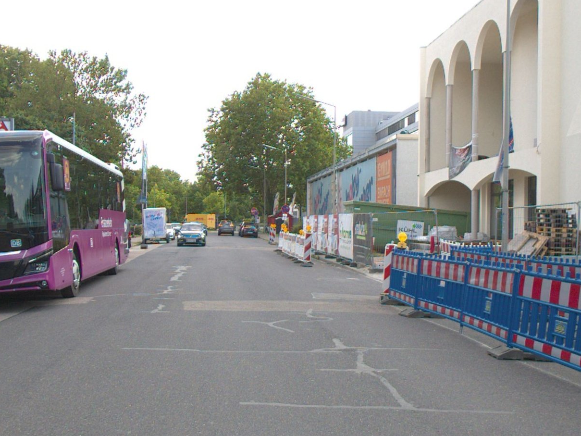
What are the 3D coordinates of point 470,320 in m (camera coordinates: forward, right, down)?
(11.67, 2.70, 1.47)

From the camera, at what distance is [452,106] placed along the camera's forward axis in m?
47.2

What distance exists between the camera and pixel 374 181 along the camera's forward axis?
61268 millimetres

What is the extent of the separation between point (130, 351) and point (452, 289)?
5751 millimetres

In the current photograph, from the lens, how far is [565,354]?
8522 mm

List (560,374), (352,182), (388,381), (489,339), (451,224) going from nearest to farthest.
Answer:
(388,381) < (560,374) < (489,339) < (451,224) < (352,182)

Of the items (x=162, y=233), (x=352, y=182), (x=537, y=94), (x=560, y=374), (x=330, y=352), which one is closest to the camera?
(x=560, y=374)

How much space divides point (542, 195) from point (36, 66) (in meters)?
62.1

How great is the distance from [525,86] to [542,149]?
7.44 m

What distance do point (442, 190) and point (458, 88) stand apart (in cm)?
601

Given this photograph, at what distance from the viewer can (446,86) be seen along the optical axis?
155ft

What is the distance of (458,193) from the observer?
47192 millimetres

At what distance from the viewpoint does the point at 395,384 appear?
7.44 metres

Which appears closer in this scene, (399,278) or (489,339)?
(489,339)

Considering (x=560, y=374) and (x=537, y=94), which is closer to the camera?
(x=560, y=374)

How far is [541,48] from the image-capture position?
29.8m

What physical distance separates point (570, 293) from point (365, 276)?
1448 cm

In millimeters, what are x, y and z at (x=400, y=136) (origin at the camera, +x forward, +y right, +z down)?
(52667, 7413, -5233)

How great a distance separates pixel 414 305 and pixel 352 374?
6.50m

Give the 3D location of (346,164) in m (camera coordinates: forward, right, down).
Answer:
(75.44, 5.40, -4.94)

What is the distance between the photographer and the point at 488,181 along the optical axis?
40944 mm

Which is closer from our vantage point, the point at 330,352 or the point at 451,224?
the point at 330,352

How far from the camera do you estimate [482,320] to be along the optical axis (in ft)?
36.3
